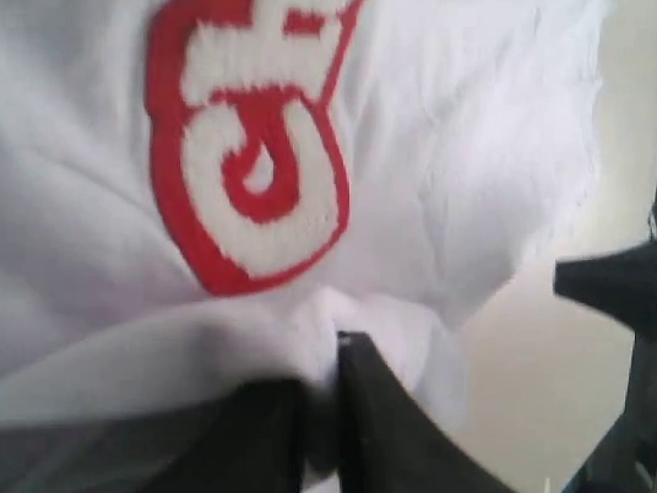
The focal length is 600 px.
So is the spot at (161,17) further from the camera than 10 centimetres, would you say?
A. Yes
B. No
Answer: A.
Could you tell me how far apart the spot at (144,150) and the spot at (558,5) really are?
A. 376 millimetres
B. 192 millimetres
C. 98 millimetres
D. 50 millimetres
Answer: A.
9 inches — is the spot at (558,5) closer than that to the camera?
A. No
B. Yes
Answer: A.
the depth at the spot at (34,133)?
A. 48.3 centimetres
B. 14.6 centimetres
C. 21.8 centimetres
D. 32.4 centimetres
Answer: B.
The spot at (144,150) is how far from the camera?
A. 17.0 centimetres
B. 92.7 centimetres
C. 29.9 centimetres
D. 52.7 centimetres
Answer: A.
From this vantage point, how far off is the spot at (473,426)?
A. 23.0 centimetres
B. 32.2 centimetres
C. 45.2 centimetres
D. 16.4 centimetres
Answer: C.
